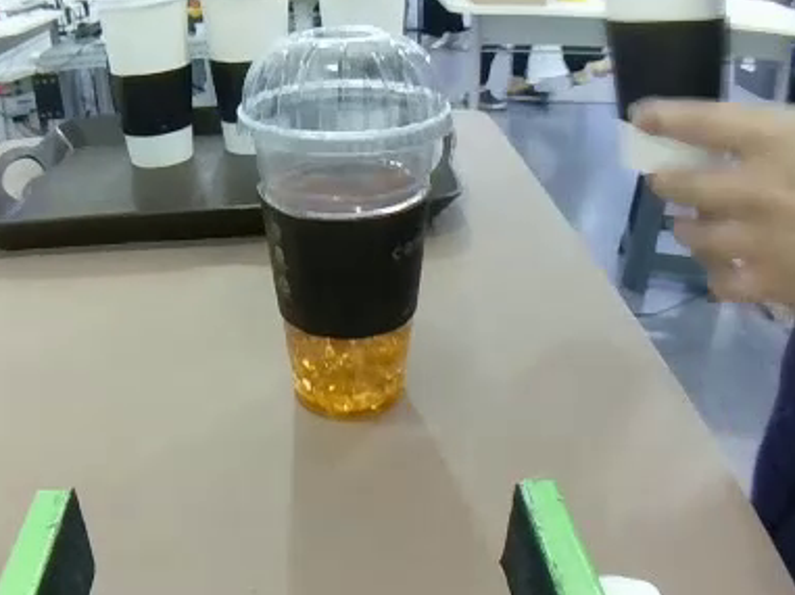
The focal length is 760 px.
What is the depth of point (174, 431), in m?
0.36
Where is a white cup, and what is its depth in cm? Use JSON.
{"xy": [142, 13], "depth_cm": 61.3}
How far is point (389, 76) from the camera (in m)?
0.29
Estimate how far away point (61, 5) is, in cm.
242.6
